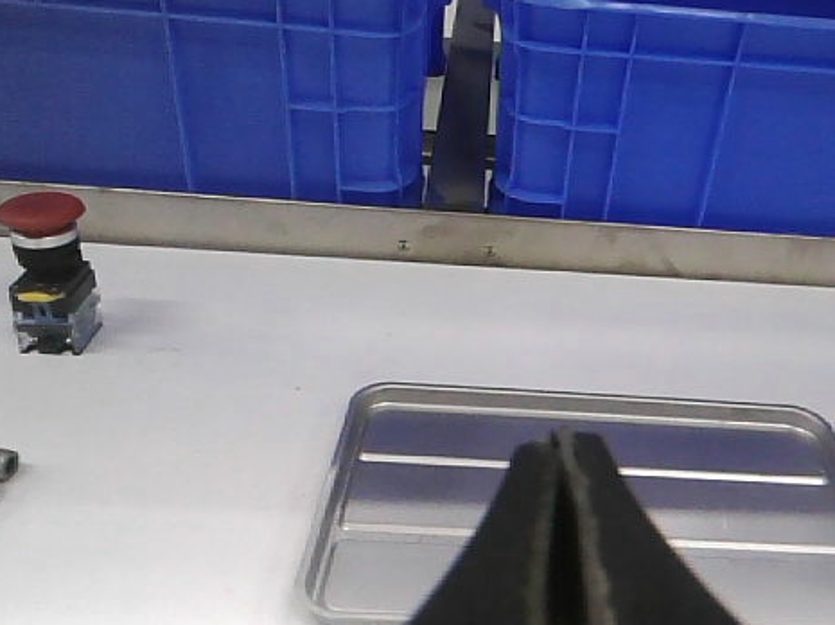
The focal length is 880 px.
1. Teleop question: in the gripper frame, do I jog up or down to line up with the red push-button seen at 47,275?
Down
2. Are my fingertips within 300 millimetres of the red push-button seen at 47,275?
No
